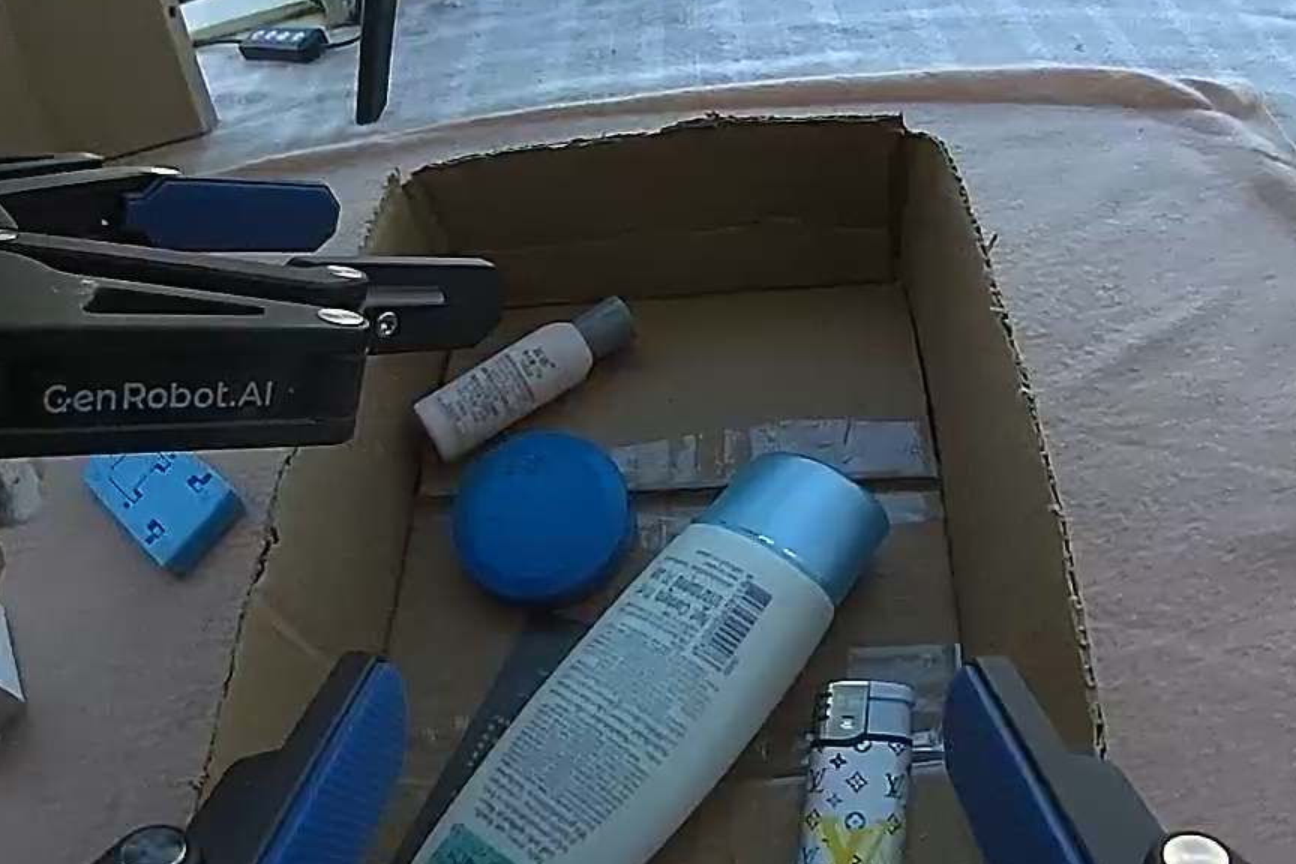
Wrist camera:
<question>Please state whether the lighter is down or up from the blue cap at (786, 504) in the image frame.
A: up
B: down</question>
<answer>B: down</answer>
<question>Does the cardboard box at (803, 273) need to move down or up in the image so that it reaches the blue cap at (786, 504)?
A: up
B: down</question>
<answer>B: down</answer>
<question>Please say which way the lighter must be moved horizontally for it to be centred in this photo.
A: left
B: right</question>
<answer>A: left</answer>
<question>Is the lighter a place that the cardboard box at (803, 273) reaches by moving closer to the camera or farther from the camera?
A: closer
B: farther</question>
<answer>A: closer</answer>
